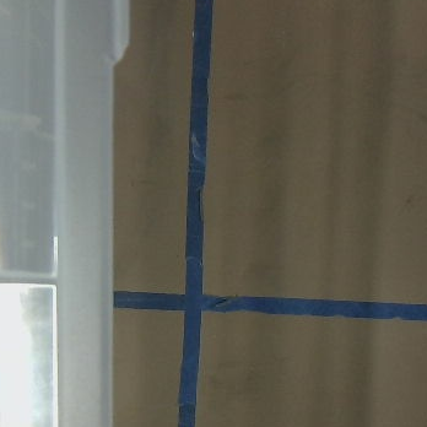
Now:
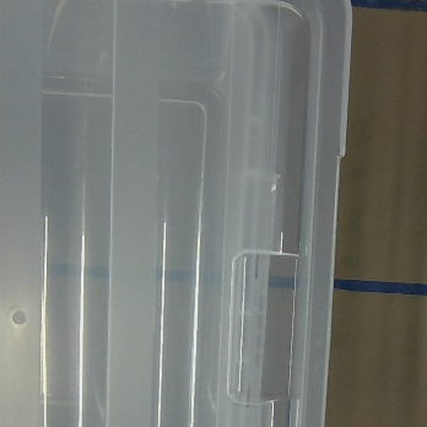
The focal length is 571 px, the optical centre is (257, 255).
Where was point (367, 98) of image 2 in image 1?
[285, 26]
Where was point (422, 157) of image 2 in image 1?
[370, 115]
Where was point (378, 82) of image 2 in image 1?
[301, 1]
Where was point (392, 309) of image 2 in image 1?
[328, 340]
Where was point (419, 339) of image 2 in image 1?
[369, 382]
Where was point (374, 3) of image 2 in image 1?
out of view
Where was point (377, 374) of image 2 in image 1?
out of view
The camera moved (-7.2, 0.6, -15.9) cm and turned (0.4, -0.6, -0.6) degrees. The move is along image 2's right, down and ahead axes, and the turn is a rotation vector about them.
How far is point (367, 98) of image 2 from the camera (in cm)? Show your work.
In image 1: (285, 26)
Lens distortion: small
Without the rotation = (285, 26) rotated by (-0.4, 0.6, 0.6) degrees = (293, 31)
Parallax in x = 293 − 367 = -74 px
Pixels from centre = 293 − 257 = 36 px
Depth = (focal length × move right − pixels from centre × move ahead) ÷ parallax = (571 × (-7.2) − 36 × (-15.9)) ÷ (-74) = (-4111.2 − (-572.4)) ÷ (-74) = -3538.8 ÷ (-74) = 47.8 cm
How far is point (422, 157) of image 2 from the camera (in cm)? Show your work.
In image 1: (370, 115)
Lens distortion: small
Without the rotation = (370, 115) rotated by (-0.4, 0.6, 0.6) degrees = (377, 120)
Parallax in x = 377 − 422 = -45 px
Pixels from centre = 377 − 257 = 120 px
Depth = (focal length × move right − pixels from centre × move ahead) ÷ parallax = (571 × (-7.2) − 120 × (-15.9)) ÷ (-45) = (-4111.2 − (-1908)) ÷ (-45) = -2203.2 ÷ (-45) = 49.0 cm
